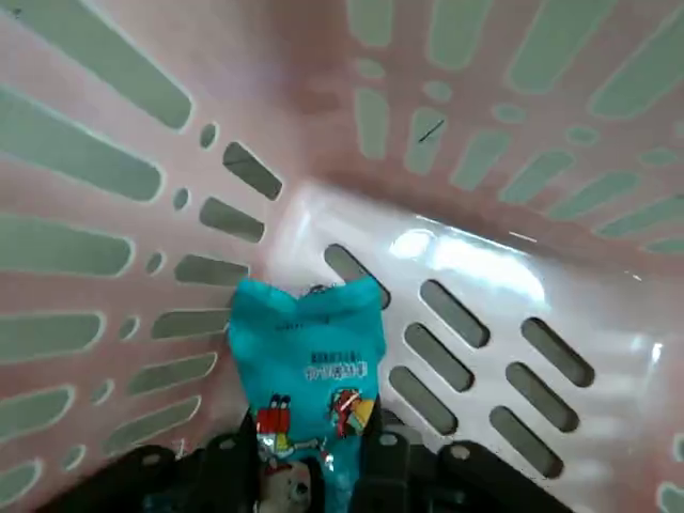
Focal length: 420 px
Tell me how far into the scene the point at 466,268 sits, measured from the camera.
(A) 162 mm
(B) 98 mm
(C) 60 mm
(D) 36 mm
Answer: A
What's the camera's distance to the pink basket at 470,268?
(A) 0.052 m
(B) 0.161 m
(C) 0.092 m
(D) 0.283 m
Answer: B
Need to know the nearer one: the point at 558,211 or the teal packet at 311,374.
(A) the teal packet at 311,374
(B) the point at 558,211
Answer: A
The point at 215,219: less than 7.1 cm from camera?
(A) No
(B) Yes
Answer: A
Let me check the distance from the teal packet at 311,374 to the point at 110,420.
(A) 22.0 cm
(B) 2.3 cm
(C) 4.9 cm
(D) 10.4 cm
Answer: C
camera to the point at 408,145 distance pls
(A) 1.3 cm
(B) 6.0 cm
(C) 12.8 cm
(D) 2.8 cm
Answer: C
